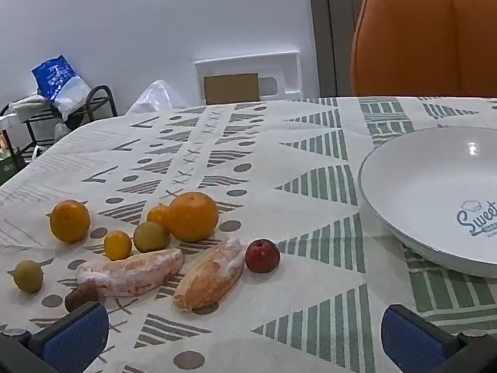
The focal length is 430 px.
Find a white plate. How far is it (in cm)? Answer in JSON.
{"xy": [482, 201], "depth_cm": 32.8}
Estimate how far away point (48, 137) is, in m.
2.178
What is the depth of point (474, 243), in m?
0.288
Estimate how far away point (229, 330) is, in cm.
26.6
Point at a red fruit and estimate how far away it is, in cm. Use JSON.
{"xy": [263, 256], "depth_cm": 30.4}
